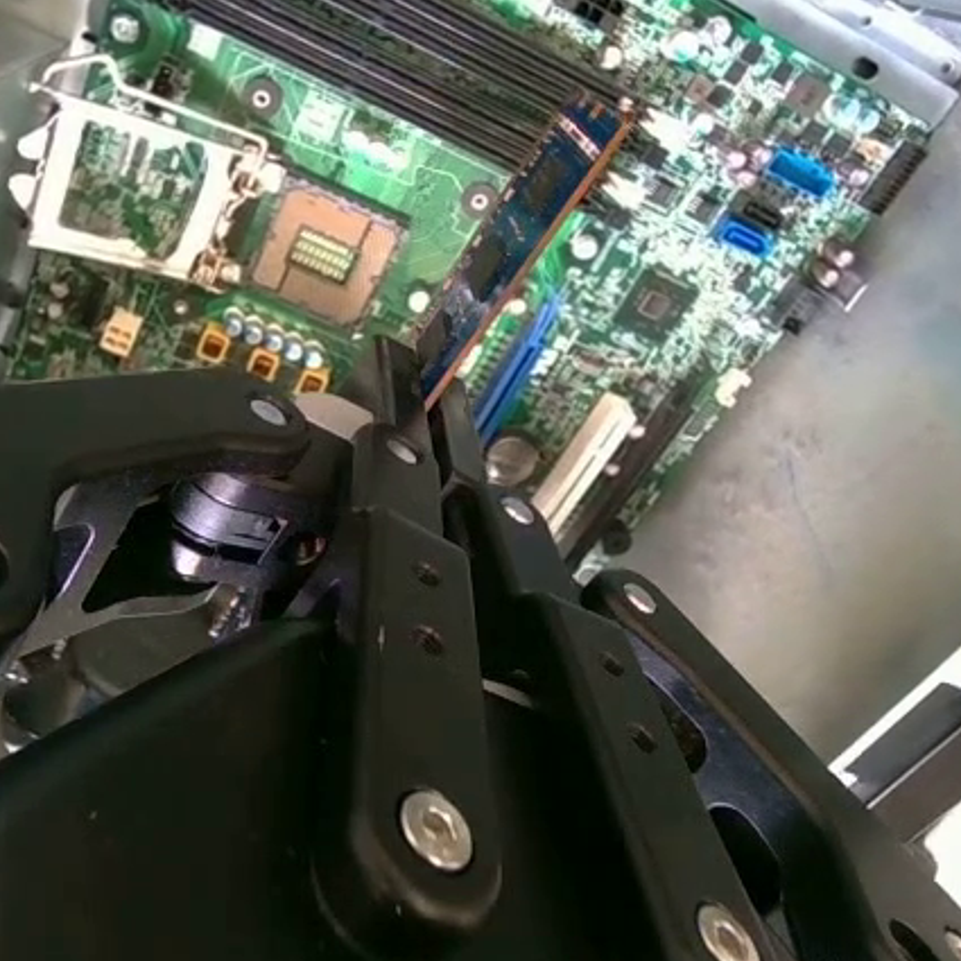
- I'd like to know the width of the processor chip near (329, 247).
- roughly 0.040m
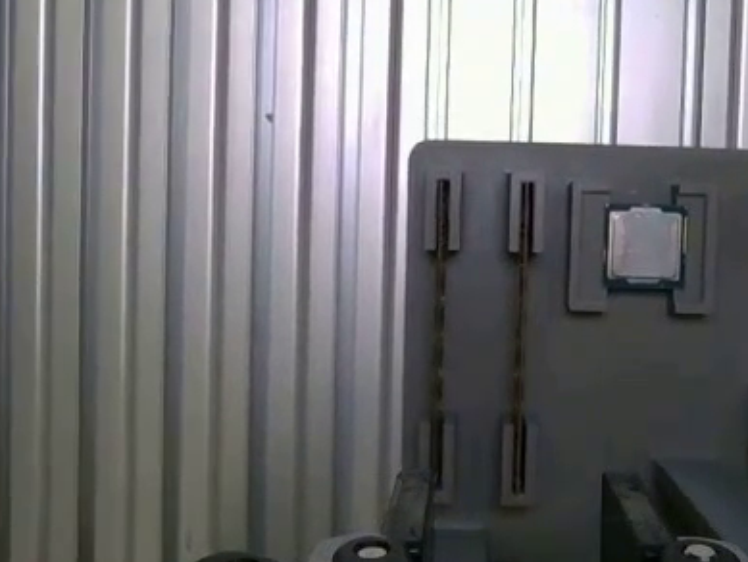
- I'd like to know the width of the square silver processor chip near (645, 231).
- roughly 0.033m
